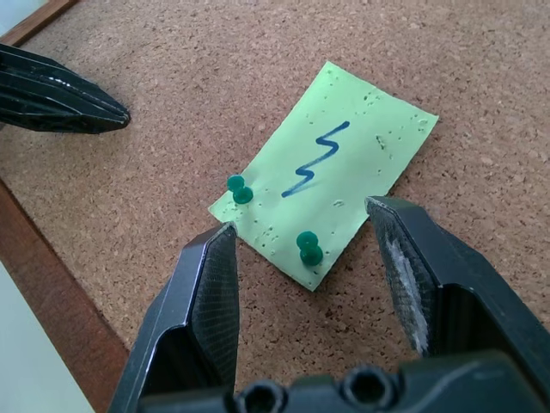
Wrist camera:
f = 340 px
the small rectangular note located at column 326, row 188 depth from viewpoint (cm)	13.3
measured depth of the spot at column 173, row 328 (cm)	6.3
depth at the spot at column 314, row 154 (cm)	14.0
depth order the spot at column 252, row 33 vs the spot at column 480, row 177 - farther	spot at column 252, row 33
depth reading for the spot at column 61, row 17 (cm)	21.8
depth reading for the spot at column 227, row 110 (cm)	15.8
